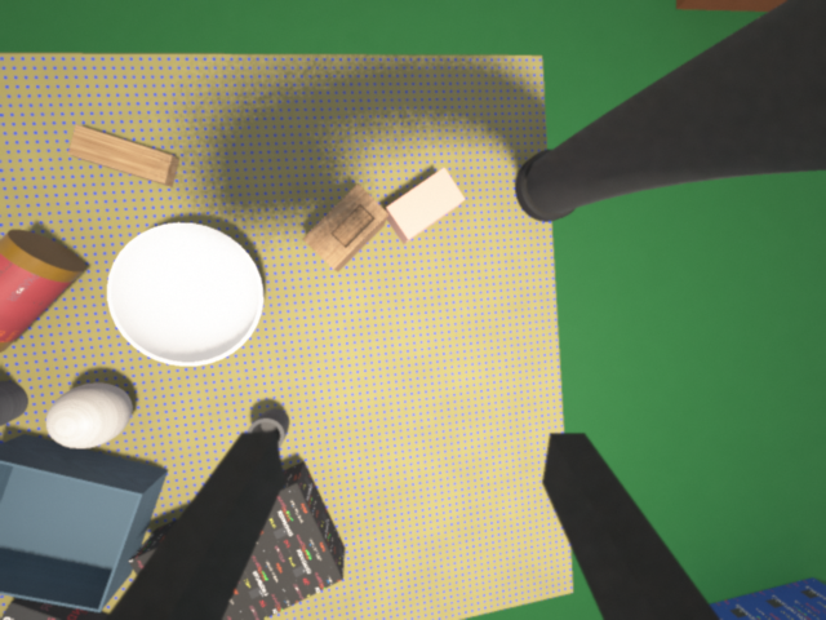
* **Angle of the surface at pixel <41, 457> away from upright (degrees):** 0
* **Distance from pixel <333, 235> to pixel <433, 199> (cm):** 12
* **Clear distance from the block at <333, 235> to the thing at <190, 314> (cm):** 6
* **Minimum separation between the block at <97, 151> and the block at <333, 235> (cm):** 17
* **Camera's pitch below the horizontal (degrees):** 81
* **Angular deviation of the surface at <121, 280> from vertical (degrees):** 14
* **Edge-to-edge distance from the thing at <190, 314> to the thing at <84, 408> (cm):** 6
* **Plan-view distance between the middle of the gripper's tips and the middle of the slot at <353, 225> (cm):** 11
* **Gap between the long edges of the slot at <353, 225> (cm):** 2
